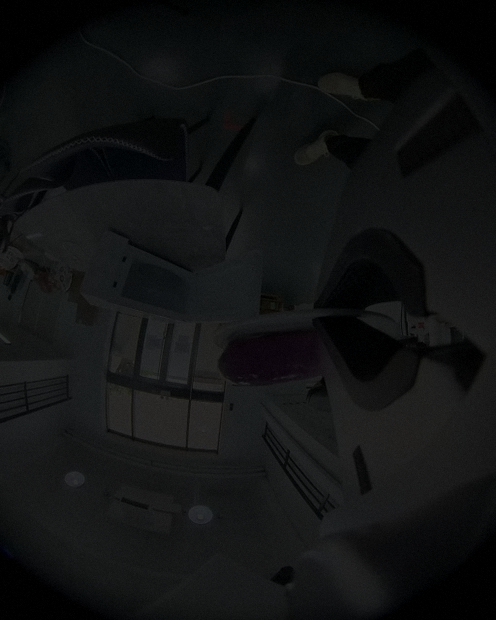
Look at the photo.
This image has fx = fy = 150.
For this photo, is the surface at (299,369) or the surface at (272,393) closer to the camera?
surface at (299,369)
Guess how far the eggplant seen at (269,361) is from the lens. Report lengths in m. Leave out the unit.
0.12
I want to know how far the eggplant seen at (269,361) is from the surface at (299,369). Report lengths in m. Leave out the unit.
0.03
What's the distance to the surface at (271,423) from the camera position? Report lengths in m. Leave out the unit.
2.79
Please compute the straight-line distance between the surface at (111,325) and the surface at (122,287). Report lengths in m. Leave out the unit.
4.09
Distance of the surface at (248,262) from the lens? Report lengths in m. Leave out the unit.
0.49
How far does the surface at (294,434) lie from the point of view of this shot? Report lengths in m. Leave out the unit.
2.09
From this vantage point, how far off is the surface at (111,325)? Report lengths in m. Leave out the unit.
3.07
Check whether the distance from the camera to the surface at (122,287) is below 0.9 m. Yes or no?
yes
